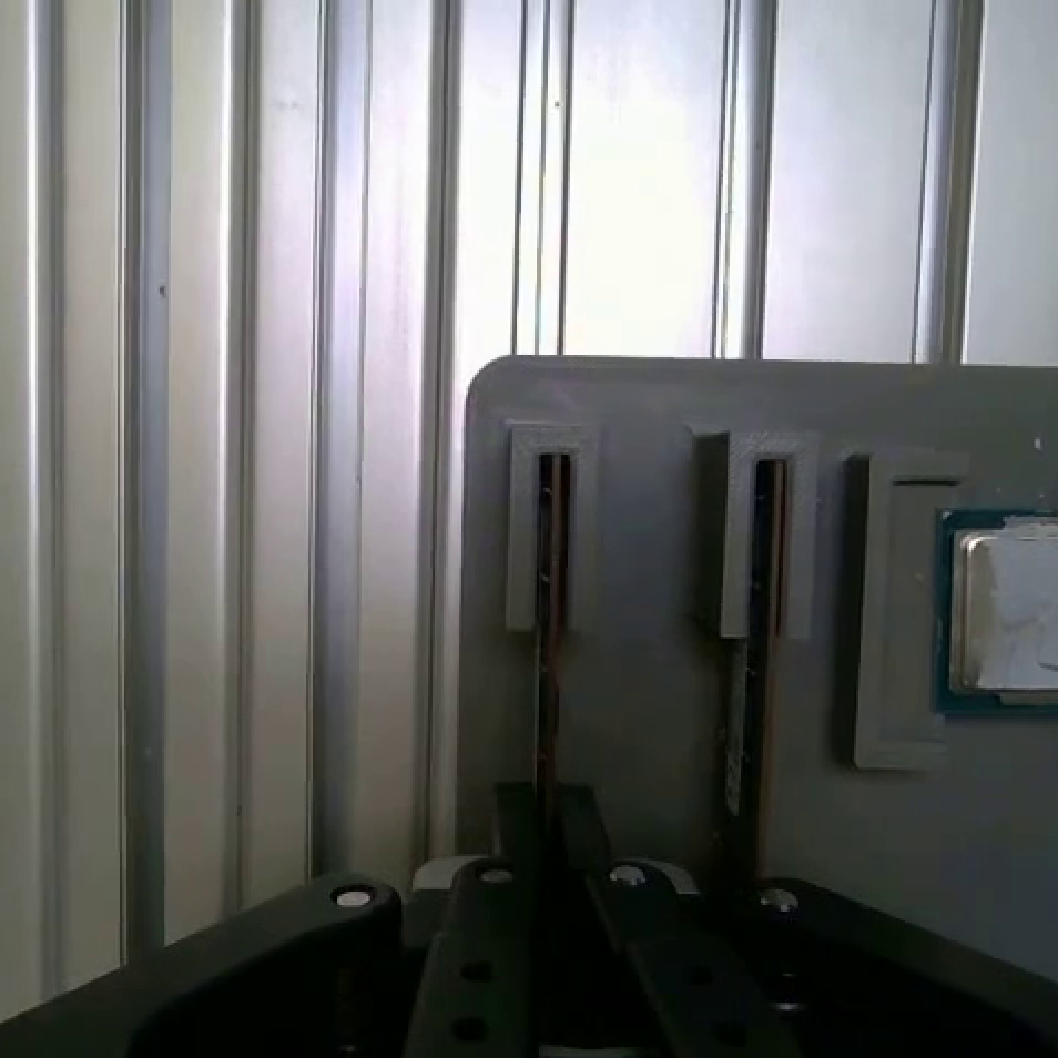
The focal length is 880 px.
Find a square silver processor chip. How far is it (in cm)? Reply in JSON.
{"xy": [1043, 586], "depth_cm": 15.4}
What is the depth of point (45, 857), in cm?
18.4
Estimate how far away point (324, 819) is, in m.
0.181
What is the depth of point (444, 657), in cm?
17.7
